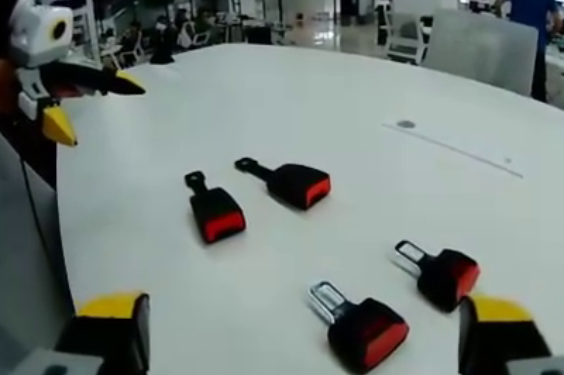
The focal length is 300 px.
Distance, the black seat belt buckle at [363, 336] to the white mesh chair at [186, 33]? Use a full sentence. The segment joining the black seat belt buckle at [363, 336] and the white mesh chair at [186, 33] has a length of 6424 mm.
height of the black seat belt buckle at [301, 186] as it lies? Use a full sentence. The black seat belt buckle at [301, 186] rises 31 mm from the table.
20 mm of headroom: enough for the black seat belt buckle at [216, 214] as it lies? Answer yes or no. no
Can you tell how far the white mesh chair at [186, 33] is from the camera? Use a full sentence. Measured from the camera, the white mesh chair at [186, 33] is 5434 mm away.
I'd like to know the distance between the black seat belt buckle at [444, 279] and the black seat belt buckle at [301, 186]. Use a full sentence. The vector from the black seat belt buckle at [444, 279] to the black seat belt buckle at [301, 186] has a length of 184 mm.
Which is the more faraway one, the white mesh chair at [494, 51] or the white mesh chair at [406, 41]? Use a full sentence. Of the white mesh chair at [494, 51] and the white mesh chair at [406, 41], the one farther from the camera is the white mesh chair at [406, 41].
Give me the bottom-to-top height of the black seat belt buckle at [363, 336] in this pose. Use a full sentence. In this pose, the height of the black seat belt buckle at [363, 336] is 28 mm.
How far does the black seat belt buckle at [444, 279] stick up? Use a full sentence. As it sits, the black seat belt buckle at [444, 279] is 29 mm tall.
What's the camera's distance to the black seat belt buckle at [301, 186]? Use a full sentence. The camera's distance to the black seat belt buckle at [301, 186] comes out to 334 mm.
